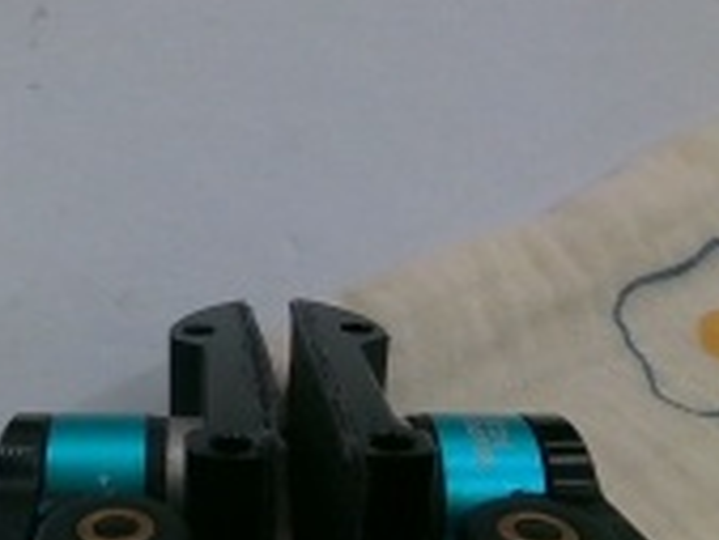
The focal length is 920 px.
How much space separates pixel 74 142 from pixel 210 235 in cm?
2.7

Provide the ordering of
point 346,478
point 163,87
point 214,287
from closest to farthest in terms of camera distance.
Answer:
point 346,478
point 214,287
point 163,87

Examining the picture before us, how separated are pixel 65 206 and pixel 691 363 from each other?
0.087 meters

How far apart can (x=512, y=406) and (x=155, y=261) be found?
0.166ft

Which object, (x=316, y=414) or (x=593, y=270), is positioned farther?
(x=593, y=270)

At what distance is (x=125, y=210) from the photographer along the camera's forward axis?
0.427 ft

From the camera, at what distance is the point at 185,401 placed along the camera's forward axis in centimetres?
9.2

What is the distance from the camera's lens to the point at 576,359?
0.128 meters

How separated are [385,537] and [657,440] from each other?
0.057m

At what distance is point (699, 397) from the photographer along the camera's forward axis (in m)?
0.127

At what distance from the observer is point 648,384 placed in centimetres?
12.7

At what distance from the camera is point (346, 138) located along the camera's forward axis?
0.476ft

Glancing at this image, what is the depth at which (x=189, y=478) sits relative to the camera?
7.5 centimetres

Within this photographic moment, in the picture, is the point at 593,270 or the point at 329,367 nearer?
the point at 329,367

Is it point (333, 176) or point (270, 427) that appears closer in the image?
point (270, 427)

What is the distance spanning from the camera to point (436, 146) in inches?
5.78

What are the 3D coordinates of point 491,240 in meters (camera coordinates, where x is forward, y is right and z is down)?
(0.137, 0.018, -0.004)

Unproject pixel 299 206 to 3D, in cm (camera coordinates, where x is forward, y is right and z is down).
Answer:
(13.6, -0.9, -0.9)

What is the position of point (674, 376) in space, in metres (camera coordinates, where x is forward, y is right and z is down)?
(0.129, 0.040, 0.014)

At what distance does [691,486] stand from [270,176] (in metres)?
0.069

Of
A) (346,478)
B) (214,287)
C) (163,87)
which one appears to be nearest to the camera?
(346,478)

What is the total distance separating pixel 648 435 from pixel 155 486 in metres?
0.070

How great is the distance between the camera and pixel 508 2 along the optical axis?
0.559ft
